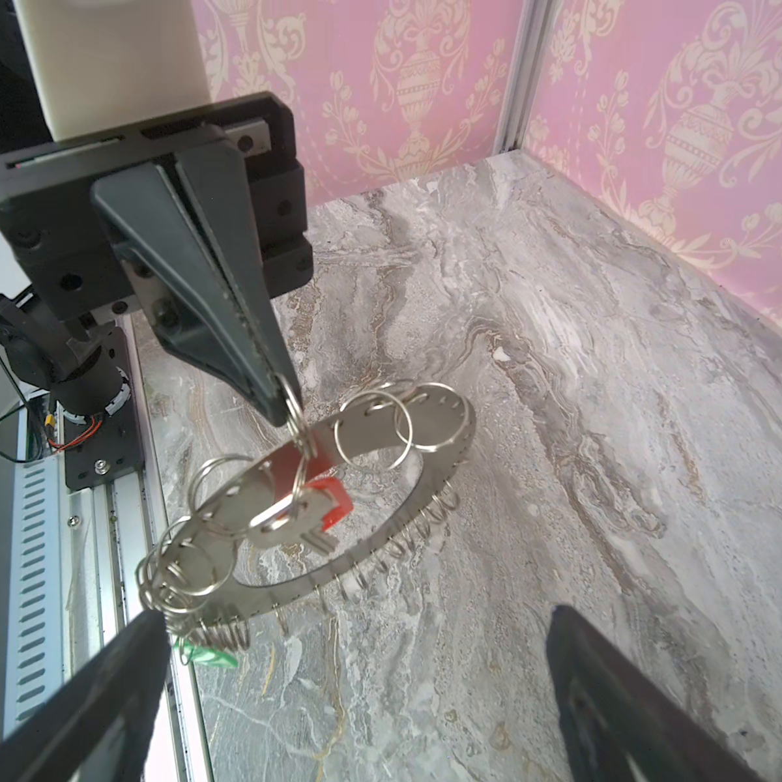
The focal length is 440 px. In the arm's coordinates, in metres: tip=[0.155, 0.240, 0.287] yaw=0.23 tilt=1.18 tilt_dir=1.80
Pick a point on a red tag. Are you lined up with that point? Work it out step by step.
Red tag: pixel (330, 484)
Spot straight below the gripper: (352, 737)
Offset right in the picture ≈ -0.005 m
Offset up in the picture ≈ 0.040 m
Picture right, in the arm's axes = (cos(yaw), sin(yaw)) = (cos(0.23), sin(0.23)) = (0.974, 0.228)
Picture up, in the arm's axes = (-sin(yaw), cos(yaw)) = (-0.228, 0.974)
Move = offset right × picture right + offset up × picture up = -0.005 × (0.974, 0.228) + 0.040 × (-0.228, 0.974) = (-0.014, 0.038) m
Target = tip + move = (0.155, 0.240) + (-0.014, 0.038) = (0.141, 0.278) m
Distance to move = √((-0.014)² + 0.038²) = 0.040 m
Lined up (within 0.02 m)? 0.040 ≥ 0.02, so no
